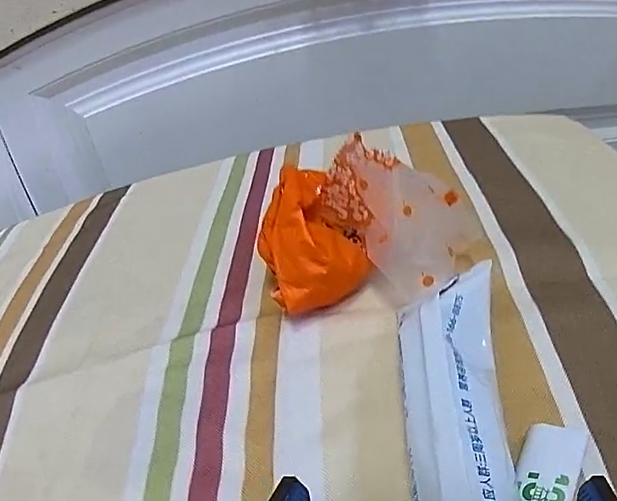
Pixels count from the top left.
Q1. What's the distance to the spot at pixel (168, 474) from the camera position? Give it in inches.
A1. 7.0

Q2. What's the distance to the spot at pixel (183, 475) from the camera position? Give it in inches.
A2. 6.9

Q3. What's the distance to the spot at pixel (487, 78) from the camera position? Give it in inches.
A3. 20.2

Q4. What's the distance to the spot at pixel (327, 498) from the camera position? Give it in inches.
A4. 6.0

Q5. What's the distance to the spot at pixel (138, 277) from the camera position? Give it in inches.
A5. 11.7

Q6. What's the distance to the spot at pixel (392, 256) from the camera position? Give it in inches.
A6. 8.1

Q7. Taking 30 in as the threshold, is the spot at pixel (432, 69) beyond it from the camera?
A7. nope

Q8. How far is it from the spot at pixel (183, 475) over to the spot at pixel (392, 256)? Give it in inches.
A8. 4.6

